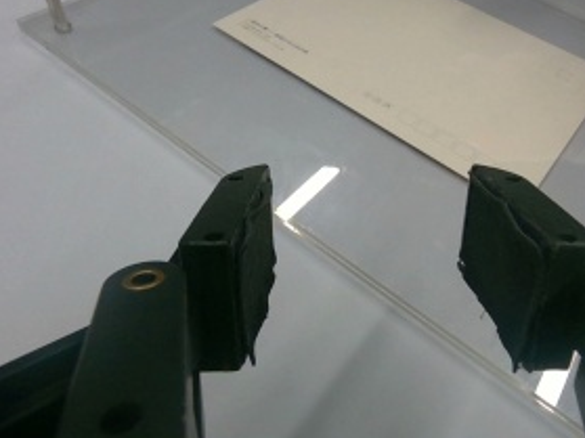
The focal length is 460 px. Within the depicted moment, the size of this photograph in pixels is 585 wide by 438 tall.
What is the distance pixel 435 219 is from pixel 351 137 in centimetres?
5.5

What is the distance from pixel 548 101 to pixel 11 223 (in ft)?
0.82

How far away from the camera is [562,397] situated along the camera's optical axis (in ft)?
0.45

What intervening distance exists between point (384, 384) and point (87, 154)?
147mm

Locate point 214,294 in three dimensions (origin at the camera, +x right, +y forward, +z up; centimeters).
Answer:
(-1.4, 8.4, -1.4)

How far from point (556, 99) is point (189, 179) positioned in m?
0.19

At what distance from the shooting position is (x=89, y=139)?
0.653 feet

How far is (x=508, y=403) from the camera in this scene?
137mm

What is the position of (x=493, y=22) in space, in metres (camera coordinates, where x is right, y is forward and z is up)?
(0.126, 0.273, 0.124)

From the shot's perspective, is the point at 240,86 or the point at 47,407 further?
the point at 240,86

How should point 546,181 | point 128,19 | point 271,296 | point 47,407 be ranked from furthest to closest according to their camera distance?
point 128,19 > point 546,181 > point 271,296 > point 47,407

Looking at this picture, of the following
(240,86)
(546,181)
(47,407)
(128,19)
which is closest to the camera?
(47,407)

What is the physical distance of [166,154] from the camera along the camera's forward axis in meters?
0.20

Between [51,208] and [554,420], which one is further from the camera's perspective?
[51,208]

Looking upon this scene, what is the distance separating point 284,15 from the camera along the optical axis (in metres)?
0.26

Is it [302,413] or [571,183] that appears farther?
[571,183]

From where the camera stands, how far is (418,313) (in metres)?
0.15

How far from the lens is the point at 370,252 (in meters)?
0.17

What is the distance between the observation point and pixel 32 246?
16.7 centimetres

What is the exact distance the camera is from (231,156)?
19.6cm

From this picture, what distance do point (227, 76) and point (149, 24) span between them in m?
0.06

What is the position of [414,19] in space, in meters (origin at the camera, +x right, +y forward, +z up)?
(0.074, 0.268, 0.120)

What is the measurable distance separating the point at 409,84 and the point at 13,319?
195mm
